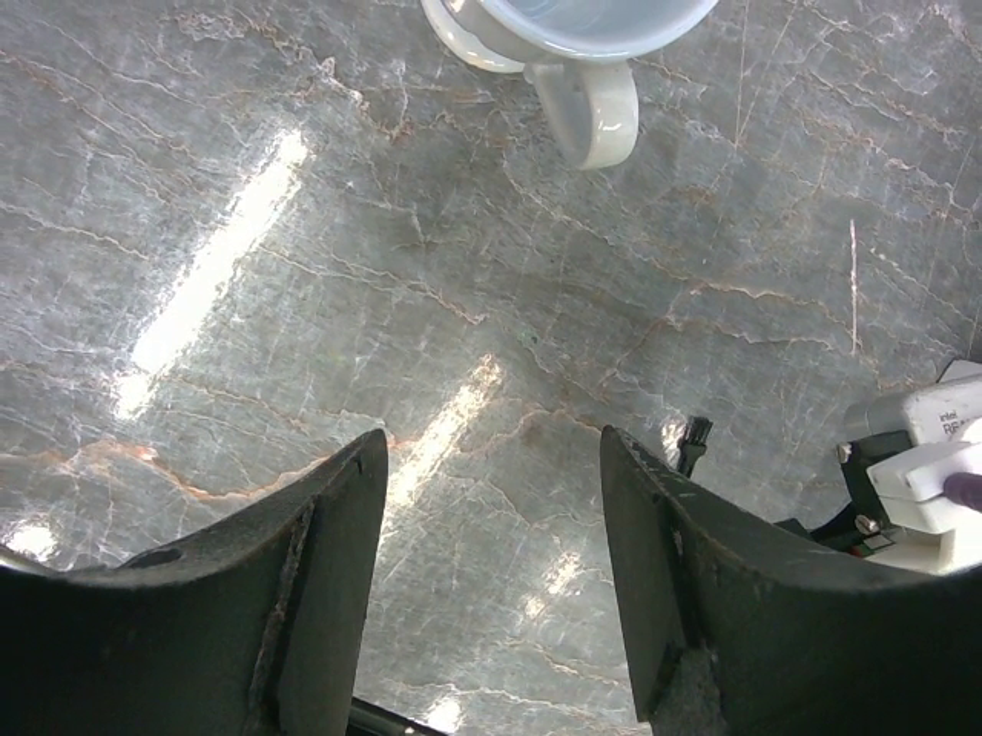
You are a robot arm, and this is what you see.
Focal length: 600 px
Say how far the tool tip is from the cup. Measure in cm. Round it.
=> 10
